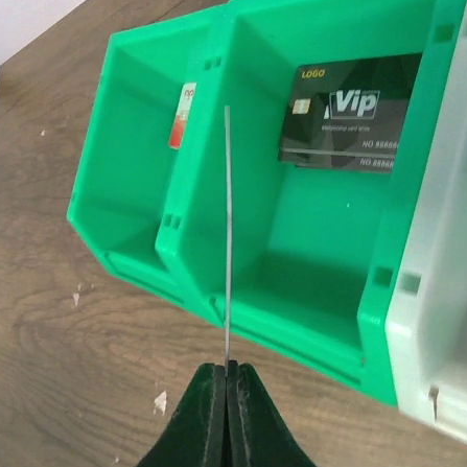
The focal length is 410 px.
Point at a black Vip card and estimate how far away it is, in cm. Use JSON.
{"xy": [348, 104], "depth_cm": 22.7}
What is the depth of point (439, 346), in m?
0.163
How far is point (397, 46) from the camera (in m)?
0.204
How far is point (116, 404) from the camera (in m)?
0.360
